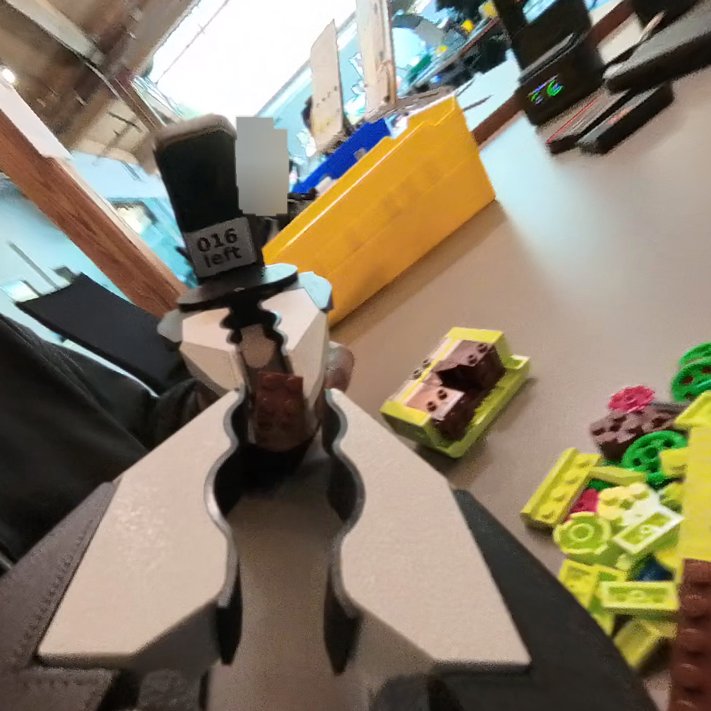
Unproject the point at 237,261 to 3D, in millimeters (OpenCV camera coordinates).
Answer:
(-75, -55, 295)

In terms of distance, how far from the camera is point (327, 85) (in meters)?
2.448

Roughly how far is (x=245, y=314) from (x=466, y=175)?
328 millimetres

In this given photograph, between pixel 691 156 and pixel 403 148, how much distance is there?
22.7cm

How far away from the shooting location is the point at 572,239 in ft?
1.146

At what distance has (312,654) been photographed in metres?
0.184

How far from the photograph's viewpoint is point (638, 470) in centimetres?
16.7

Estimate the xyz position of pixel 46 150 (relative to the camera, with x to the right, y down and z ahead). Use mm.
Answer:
(-1134, -732, 1699)

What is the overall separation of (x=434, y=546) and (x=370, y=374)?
11.88 inches

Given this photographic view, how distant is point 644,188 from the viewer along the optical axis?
345 mm

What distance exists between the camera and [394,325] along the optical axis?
0.432 m

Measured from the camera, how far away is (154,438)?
0.378 meters

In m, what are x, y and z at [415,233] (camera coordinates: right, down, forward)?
(0.055, -0.117, 0.520)

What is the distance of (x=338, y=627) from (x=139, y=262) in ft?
6.584

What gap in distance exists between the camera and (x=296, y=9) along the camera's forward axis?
5.569m

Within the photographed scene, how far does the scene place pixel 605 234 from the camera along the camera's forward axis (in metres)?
0.325
